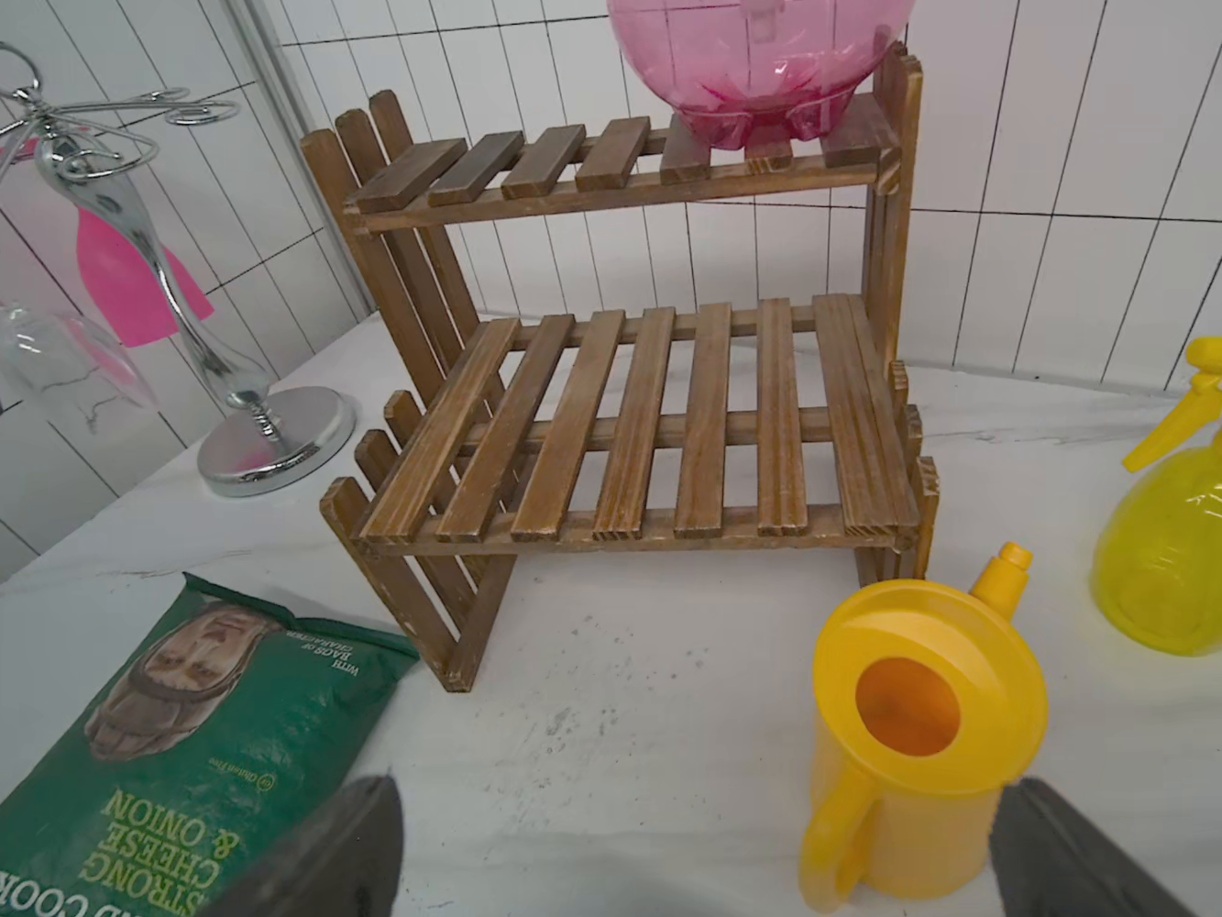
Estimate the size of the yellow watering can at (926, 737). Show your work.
True size ≈ 14.2 cm
Endpoints: (915, 898), (938, 584)
Apparent size = sqrt((938 - 915)^2 + (898 - 584)^2) = 315 px
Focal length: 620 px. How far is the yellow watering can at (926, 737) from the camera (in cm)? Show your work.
Distance from the camera = focal length * true size / apparent size = 620 * 14.2 / 315 = 27.9 cm
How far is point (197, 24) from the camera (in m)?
0.690
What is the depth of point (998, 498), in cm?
49.0
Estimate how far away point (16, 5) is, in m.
0.560
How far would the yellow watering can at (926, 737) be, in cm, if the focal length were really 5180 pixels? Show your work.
Distance from the camera = focal length * true size / apparent size = 5180 * 14.2 / 315 = 233.5 cm
